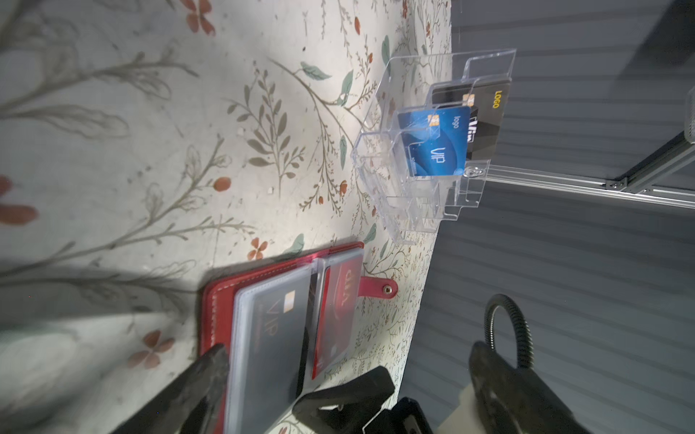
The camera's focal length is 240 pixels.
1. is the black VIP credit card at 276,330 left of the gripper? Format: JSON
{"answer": true}
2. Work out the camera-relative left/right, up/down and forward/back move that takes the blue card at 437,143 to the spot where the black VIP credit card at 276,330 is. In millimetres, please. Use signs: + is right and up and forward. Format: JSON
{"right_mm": -118, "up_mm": -119, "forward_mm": -81}
